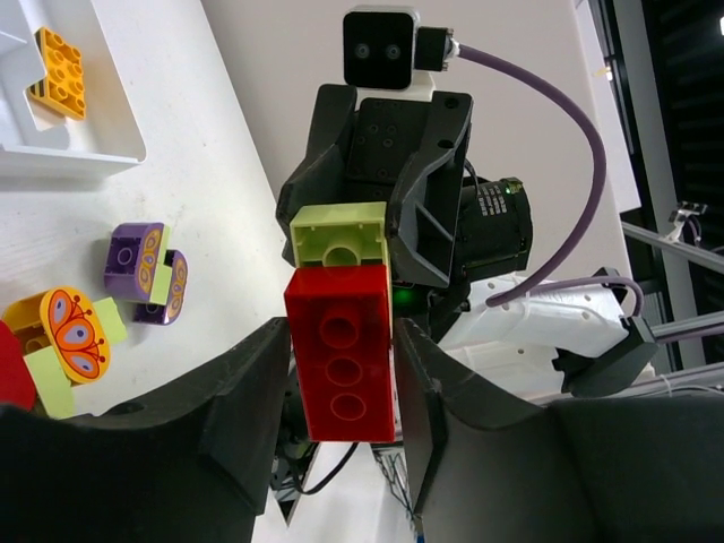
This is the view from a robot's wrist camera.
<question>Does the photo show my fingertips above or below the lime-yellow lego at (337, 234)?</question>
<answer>In the photo, the fingertips are below the lime-yellow lego at (337, 234).</answer>
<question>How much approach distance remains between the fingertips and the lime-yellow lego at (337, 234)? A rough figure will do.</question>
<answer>23 mm from the fingertips.</answer>
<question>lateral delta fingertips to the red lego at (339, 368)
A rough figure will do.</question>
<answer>Should be 2 mm to the left.</answer>
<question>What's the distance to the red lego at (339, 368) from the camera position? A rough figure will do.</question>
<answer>Close to 145 mm.</answer>
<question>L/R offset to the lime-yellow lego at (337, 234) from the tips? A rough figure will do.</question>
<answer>It's 3 mm to the left.</answer>
